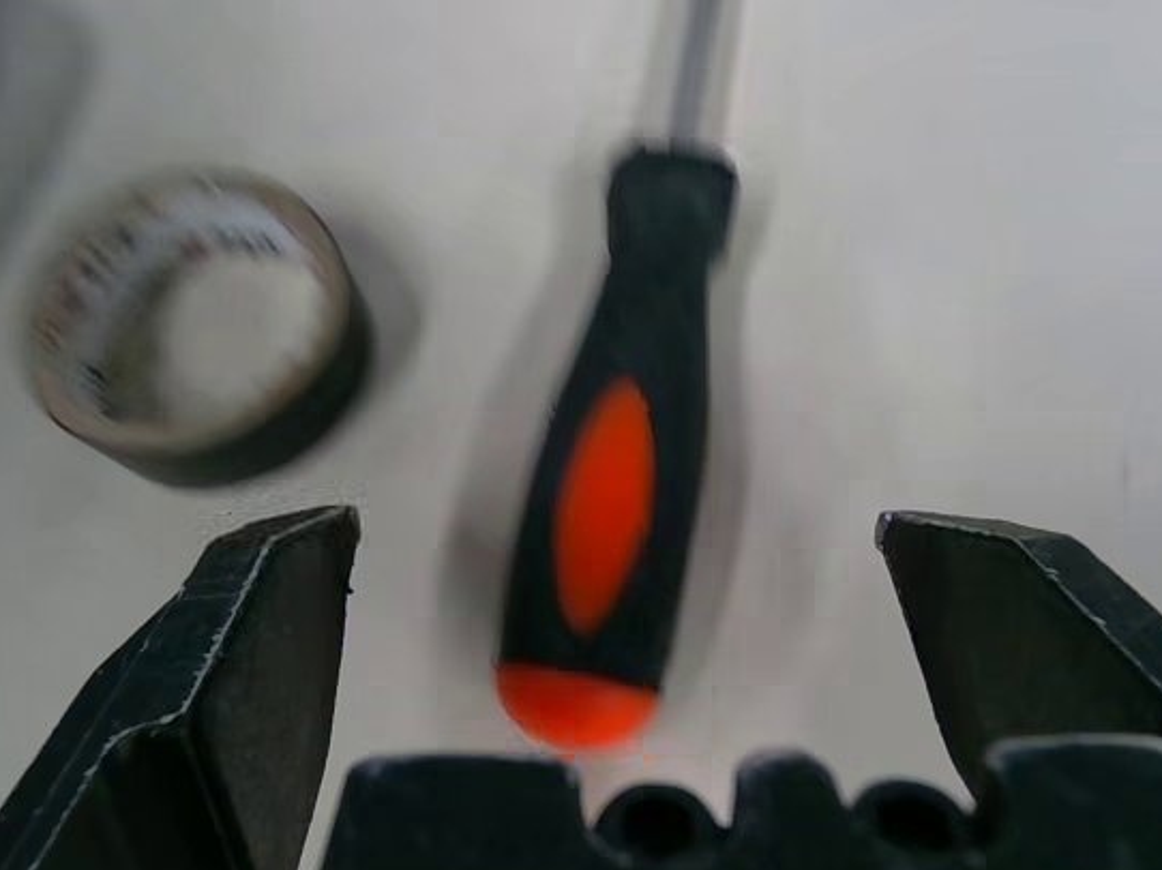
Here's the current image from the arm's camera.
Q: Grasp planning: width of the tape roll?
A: 5.0 centimeters
